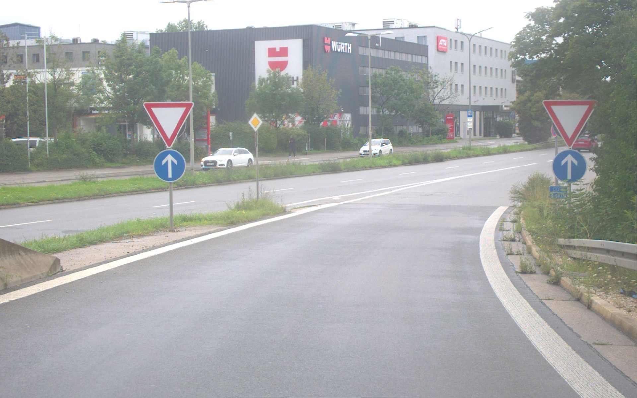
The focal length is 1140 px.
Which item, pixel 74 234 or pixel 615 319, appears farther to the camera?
pixel 74 234

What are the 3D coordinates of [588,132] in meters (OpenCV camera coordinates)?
(5.93, -1.36, 24.77)

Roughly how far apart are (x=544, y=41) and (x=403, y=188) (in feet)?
73.9

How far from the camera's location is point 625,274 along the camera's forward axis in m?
15.1

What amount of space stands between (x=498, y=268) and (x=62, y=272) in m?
6.83

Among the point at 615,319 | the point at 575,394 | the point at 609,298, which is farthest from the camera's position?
the point at 609,298

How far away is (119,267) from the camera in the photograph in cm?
1697

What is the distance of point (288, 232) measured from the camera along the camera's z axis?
25.4 m

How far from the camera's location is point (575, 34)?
2610cm

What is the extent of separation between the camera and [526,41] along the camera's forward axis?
84.2ft

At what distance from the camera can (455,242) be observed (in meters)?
23.4

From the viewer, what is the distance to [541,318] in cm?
1226

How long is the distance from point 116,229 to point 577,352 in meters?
17.1

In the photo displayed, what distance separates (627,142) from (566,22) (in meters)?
4.99

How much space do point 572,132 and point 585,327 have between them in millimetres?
13722

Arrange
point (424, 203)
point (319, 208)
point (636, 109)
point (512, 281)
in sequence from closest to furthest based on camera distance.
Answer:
point (512, 281), point (636, 109), point (319, 208), point (424, 203)

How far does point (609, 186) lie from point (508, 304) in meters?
11.6

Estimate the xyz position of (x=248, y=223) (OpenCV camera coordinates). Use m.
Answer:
(-1.69, 0.69, 28.43)

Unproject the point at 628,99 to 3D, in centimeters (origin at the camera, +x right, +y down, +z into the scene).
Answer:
(586, -179, 2135)

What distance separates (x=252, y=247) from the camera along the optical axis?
21.4 metres

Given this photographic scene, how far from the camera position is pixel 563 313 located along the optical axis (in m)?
12.6

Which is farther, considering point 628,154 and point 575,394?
point 628,154

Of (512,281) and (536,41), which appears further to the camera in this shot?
(536,41)
